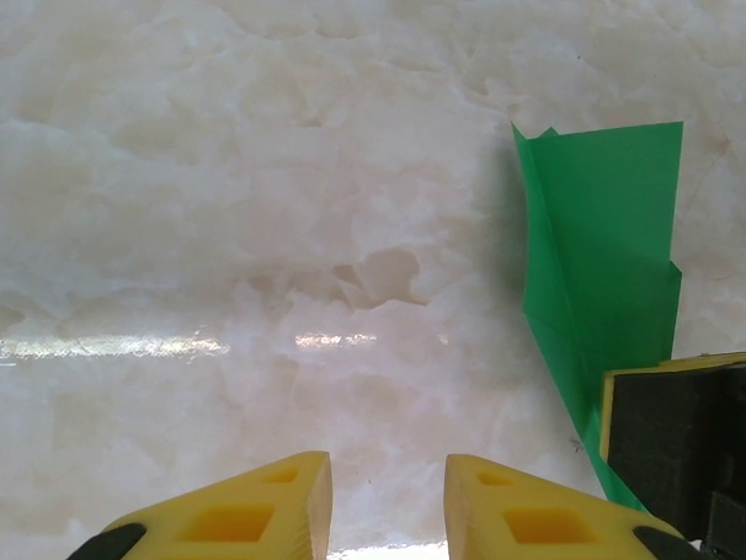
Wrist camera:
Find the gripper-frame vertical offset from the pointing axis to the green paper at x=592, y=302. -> 2.4 centimetres down
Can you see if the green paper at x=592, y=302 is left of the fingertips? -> no
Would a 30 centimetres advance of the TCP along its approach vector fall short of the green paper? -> no
